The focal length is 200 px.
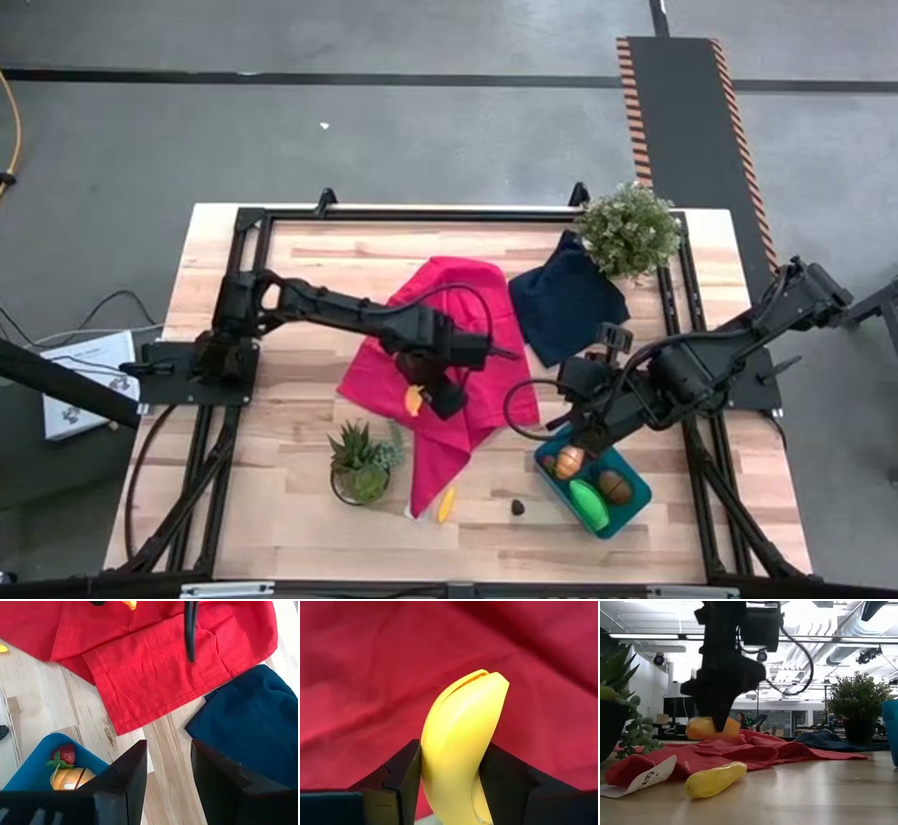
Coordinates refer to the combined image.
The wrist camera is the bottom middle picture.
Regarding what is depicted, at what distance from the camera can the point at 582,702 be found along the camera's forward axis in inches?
5.31

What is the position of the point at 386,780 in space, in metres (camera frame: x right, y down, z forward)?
(-0.019, 0.021, 0.061)

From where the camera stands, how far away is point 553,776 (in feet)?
0.535

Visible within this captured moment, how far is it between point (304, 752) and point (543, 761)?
0.176 metres

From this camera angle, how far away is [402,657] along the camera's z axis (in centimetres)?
11.6

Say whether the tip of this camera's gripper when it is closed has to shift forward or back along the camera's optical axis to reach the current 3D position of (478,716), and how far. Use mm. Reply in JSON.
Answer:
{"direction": "back", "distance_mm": 24}

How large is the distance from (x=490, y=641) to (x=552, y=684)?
4.8cm

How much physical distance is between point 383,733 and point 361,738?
17 millimetres

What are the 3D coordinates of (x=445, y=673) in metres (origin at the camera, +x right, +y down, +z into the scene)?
(-0.002, -0.024, 0.124)

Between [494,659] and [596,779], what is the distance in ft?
0.440

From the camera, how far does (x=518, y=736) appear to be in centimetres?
14.6

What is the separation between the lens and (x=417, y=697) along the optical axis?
12.7 centimetres

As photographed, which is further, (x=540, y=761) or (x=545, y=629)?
(x=540, y=761)

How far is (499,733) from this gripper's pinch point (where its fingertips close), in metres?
0.048

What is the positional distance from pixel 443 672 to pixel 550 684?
67 millimetres

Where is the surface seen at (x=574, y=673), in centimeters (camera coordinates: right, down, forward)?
(7.3, -2.3, 12.3)

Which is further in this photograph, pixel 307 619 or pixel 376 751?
pixel 376 751

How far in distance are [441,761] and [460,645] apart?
67 millimetres

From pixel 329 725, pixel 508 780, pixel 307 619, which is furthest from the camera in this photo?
pixel 329 725

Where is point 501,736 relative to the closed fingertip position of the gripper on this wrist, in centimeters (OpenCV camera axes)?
(3.5, -0.3, 3.5)

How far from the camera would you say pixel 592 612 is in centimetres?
10.8

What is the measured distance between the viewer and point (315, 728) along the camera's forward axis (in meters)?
0.128

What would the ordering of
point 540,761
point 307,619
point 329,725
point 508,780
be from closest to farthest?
point 508,780
point 307,619
point 329,725
point 540,761

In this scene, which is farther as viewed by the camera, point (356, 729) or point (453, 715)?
point (356, 729)

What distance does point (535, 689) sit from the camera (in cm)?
13.0

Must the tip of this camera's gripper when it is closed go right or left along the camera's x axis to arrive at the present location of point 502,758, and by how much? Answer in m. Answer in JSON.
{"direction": "right", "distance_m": 0.020}

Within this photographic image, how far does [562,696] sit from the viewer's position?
0.133 m
